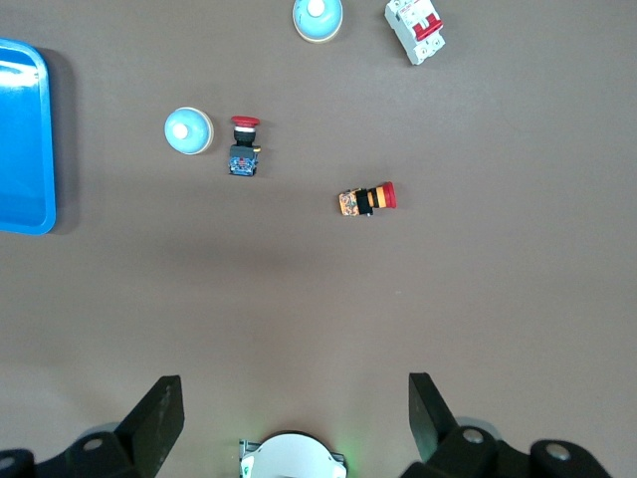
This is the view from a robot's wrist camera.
Does the white circuit breaker seen at <414, 20> appear on the left or right relative to the tool tip? right
Should the arm shift up or down, in the image from its camera, to be aimed at the white circuit breaker seen at <414, 20>? up
Robot, how far forward along the gripper's pointing direction is the white circuit breaker seen at <414, 20> from your fingertips, in cm? Digits only. 30.3
